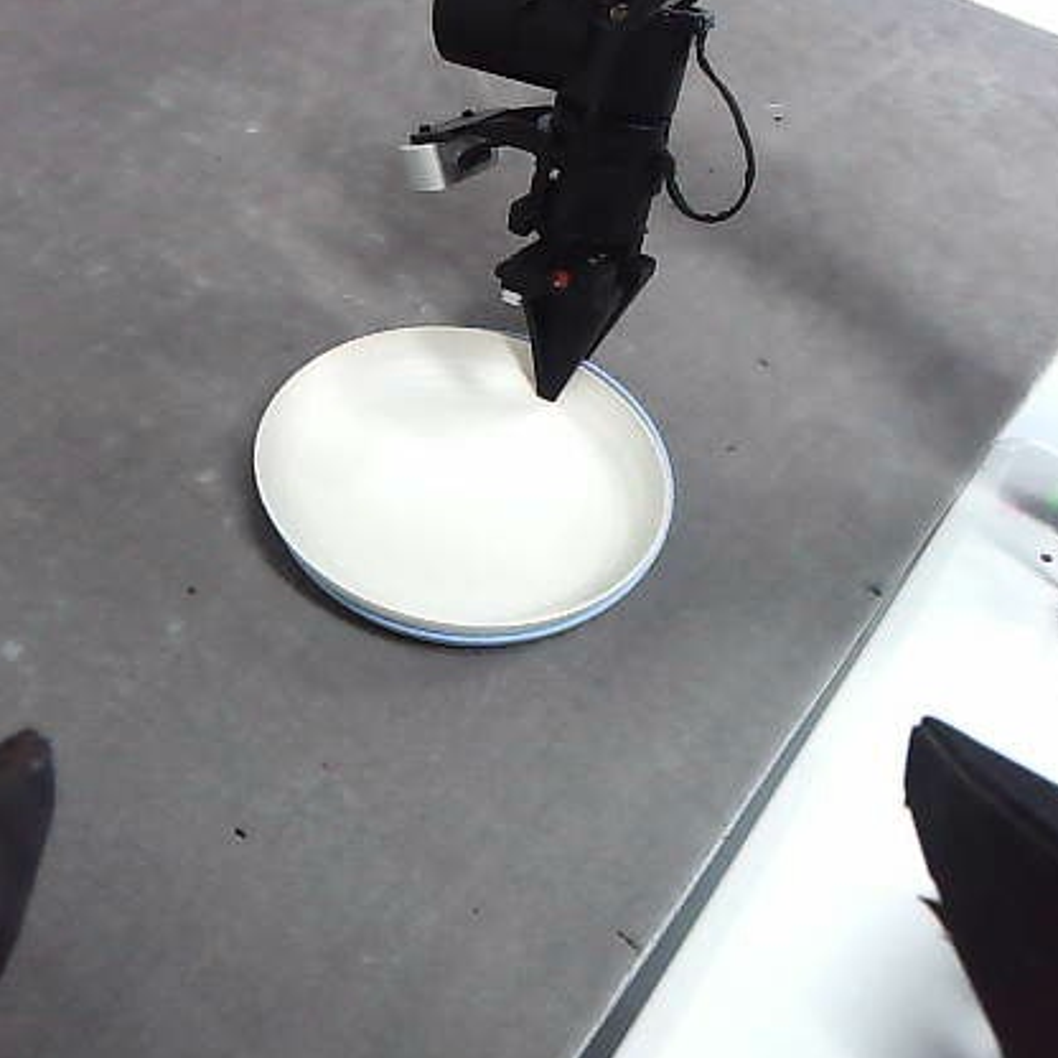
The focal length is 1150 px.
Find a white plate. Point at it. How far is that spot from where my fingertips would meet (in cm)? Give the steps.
Where the fingertips would meet: pixel (494, 756), depth ~ 12.3 cm
White plate: pixel (461, 509), depth ~ 57.2 cm
Ahead = object depth - fingertip depth = 57.2 - 12.3 = 44.9 cm
Right of the fingertips ~ -1.3 cm
Down from the fingertips ~ -1.4 cm
Distance = sqrt(ahead**2 + right**2 + down**2) = sqrt(44.9**2 + (-1.3)**2 + (-1.4)**2) = 44.9 cm
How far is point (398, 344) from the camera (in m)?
0.625
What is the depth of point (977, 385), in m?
0.675
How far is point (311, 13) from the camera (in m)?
0.884
